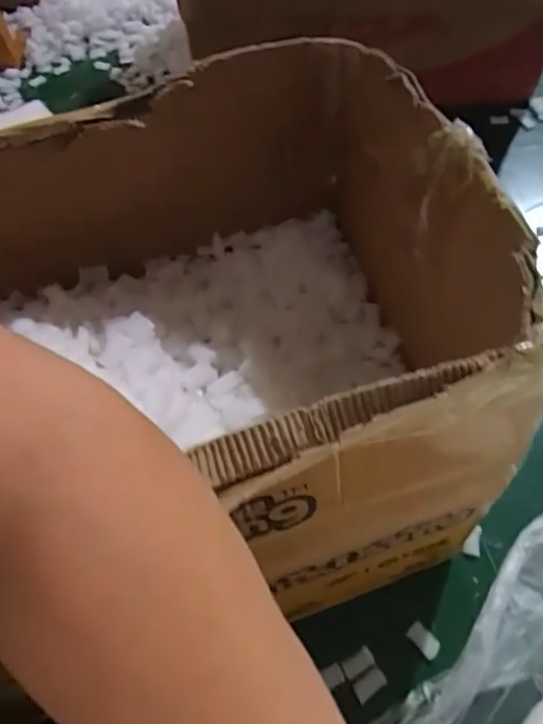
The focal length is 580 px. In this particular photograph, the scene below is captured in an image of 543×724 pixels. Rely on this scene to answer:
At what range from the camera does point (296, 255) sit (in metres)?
0.583

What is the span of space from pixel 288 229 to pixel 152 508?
43.0cm

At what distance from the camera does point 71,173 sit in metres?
0.614

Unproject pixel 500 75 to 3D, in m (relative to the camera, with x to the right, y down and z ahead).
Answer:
(0.385, -0.480, 0.902)

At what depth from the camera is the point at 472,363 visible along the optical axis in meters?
0.280

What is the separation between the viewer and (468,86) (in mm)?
923

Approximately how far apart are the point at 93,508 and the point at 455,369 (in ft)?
0.568

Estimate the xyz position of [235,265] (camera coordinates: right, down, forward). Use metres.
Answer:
(-0.037, -0.100, 0.588)

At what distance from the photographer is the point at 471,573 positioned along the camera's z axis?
611 millimetres

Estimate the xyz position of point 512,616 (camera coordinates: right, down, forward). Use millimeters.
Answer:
(229, 238, 570)

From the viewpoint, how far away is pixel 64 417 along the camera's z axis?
192mm

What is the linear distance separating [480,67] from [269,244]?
23.10 inches

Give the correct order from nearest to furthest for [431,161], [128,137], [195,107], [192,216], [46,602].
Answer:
[46,602]
[431,161]
[195,107]
[128,137]
[192,216]

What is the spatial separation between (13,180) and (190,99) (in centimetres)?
24.5

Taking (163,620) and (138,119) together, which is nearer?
(163,620)

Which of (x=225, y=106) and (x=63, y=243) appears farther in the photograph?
(x=63, y=243)

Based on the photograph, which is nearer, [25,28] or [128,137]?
[128,137]

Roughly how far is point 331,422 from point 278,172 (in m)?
0.401

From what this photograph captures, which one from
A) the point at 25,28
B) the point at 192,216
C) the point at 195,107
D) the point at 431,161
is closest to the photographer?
the point at 431,161

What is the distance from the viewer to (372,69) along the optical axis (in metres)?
0.409

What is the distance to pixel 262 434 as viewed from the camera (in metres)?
0.281

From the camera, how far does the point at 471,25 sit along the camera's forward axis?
0.840 meters

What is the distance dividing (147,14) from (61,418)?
1.212 meters
